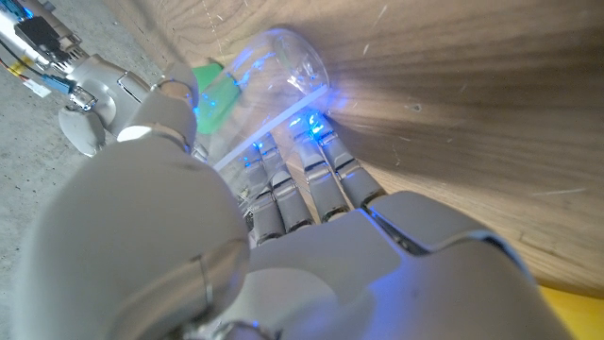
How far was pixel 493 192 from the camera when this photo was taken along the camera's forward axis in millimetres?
103

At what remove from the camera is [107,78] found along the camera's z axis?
303mm

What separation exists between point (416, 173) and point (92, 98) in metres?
0.411

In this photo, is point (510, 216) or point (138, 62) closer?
point (510, 216)

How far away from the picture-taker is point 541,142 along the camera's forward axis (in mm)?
74

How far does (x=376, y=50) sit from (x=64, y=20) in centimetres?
86.2

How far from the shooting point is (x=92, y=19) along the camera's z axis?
58.9cm

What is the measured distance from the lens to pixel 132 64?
674 millimetres

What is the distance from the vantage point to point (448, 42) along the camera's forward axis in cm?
7.3

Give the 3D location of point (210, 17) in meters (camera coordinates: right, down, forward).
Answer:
(-0.078, -0.131, 0.191)

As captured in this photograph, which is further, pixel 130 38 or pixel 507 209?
pixel 130 38

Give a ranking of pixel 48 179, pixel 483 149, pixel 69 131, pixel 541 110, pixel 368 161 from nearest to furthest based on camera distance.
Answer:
pixel 541 110
pixel 483 149
pixel 368 161
pixel 69 131
pixel 48 179

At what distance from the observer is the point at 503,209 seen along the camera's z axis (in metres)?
0.105

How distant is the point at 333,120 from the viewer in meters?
0.161

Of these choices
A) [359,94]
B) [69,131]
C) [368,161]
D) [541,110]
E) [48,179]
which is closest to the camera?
[541,110]

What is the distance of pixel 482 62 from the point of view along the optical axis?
0.230 feet

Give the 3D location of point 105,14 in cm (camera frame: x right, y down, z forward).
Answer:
(-54.5, -41.8, 60.0)

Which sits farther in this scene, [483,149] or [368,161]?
[368,161]

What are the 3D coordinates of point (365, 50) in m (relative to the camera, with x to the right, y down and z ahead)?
(0.032, -0.053, 0.099)

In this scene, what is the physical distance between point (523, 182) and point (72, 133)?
1.512 feet

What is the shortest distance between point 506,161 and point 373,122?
2.49 inches

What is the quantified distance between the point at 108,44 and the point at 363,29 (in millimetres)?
847
